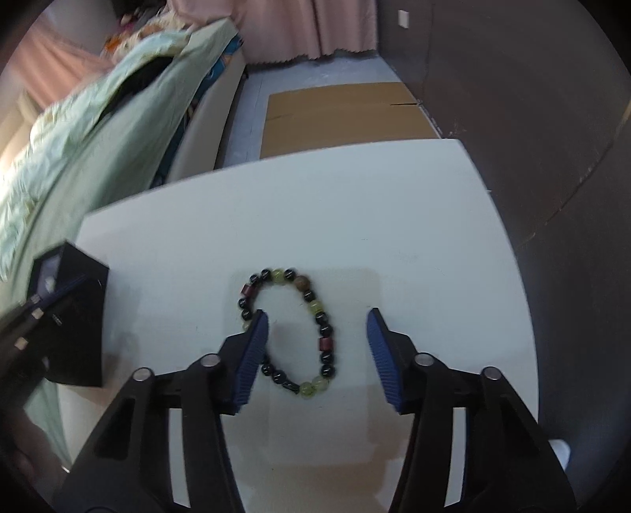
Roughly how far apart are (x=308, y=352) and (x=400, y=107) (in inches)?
42.60

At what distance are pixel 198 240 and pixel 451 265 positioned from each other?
0.576ft

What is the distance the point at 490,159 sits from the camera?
518 millimetres

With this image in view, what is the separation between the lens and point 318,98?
0.967 m

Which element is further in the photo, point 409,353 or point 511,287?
point 511,287

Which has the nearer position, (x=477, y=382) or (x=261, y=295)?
(x=477, y=382)

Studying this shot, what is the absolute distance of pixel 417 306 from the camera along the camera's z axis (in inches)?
5.00

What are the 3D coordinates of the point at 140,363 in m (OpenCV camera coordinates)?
(-0.132, 0.083, 0.132)

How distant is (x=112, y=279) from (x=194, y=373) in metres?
0.174

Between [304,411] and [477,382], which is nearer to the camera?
[477,382]

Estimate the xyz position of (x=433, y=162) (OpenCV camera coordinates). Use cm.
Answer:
(9.1, -7.1, 16.5)

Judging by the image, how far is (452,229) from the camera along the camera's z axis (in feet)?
0.463

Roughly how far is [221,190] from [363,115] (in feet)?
2.964

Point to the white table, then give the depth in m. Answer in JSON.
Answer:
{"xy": [299, 221], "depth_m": 0.160}

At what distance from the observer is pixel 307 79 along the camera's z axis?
42.13 inches

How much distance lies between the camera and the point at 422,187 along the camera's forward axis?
0.157m

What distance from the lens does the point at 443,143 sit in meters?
0.172

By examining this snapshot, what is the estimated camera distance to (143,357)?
5.27 inches
